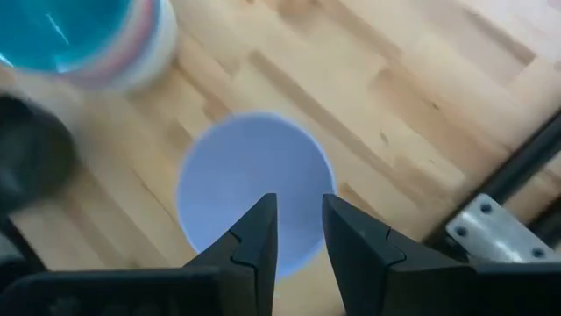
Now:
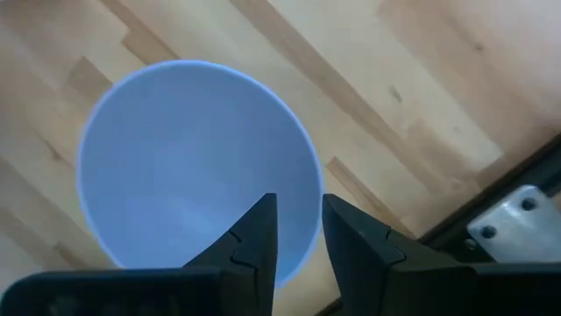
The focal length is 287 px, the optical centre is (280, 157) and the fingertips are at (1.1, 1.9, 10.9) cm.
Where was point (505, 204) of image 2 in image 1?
[469, 210]
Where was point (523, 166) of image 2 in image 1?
[481, 185]
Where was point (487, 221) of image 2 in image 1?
[460, 223]
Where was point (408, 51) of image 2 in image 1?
[390, 110]
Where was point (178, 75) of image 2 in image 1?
[243, 125]
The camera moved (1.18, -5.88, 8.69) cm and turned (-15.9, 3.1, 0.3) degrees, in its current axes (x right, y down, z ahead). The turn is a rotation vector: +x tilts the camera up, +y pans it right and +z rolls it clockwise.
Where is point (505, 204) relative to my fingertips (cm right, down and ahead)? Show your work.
Same point in image 1: (469, 210)
Lens distortion: small
With the camera's turn undone = (469, 210) rotated by (15.9, -3.1, -0.3) degrees = (446, 128)
Shift in y = 128 - 204 = -76 px
Pixels from centre = 128 - 157 = -29 px
Depth = (focal length · move down - pixels from centre · move ahead) / shift = (287 · (-5.88) - (-29) · 8.69) / (-76) = (-1687.56 - (-252.01)) / (-76) = -1435.55 / (-76) = 18.9 cm
Right of the camera ≈ 15.0 cm
Down from the camera ≈ 3.2 cm
Offset = (right, down, depth) - fingertips = (15.0, 3.2, 18.9) - (1.1, 1.9, 10.9) = (13.9, 1.3, 8.0) cm
Between the fingers? no
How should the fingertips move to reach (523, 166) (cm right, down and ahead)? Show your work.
Same point in image 1: (481, 185)
Lens distortion: small
With the camera's turn undone = (481, 185) rotated by (15.9, -3.1, -0.3) degrees = (461, 104)
Shift in x = 461 - 523 = -62 px
Pixels from centre = 461 - 280 = 181 px
Depth = (focal length · move right - pixels from centre · move ahead) / shift = (287 · 1.18 - 181 · 8.69) / (-62) = (338.66 - 1572.89) / (-62) = -1234.23 / (-62) = 19.9 cm
Right of the camera ≈ 17.1 cm
Down from the camera ≈ 0.6 cm
Offset = (right, down, depth) - fingertips = (17.1, 0.6, 19.9) - (1.1, 1.9, 10.9) = (16.0, -1.3, 9.0) cm
Between the fingers? no
